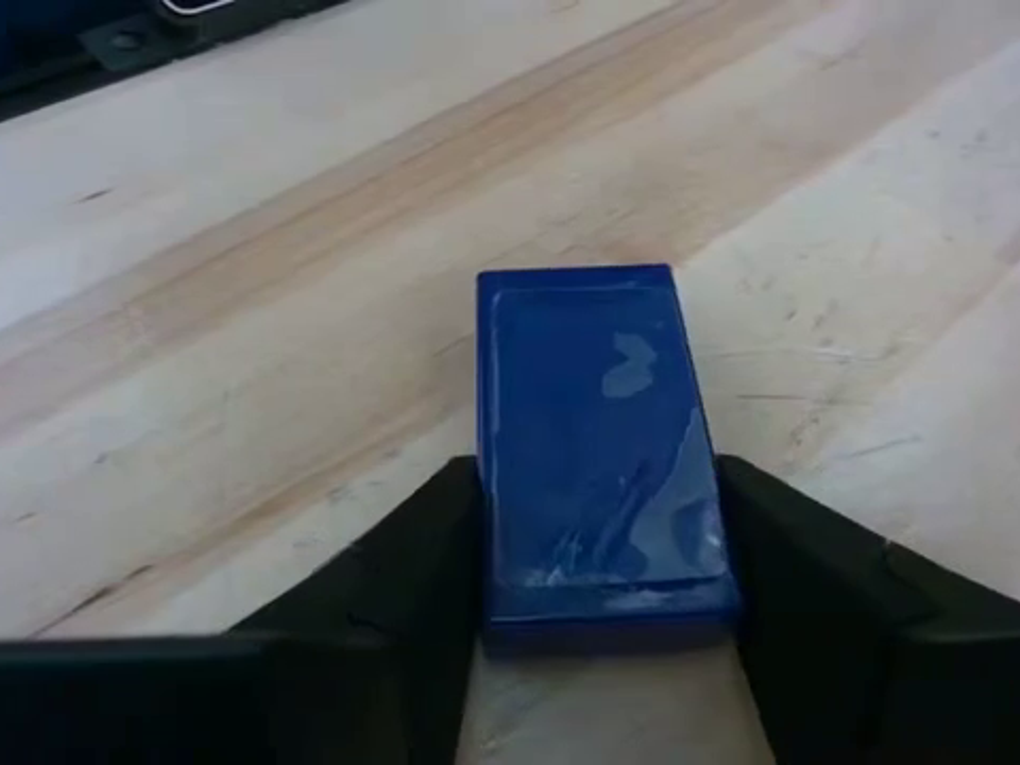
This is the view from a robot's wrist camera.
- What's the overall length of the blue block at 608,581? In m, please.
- 0.056 metres
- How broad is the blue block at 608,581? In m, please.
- 0.031 metres
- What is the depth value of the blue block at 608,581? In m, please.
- 0.082 metres
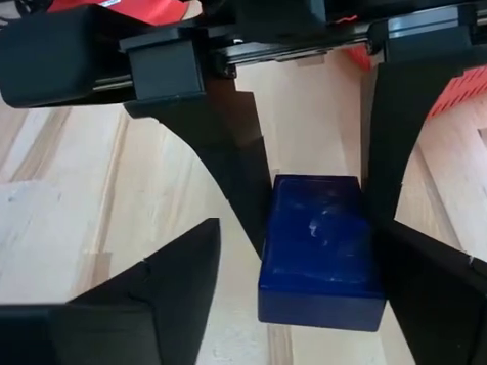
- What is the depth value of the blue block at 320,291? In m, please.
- 0.089 metres
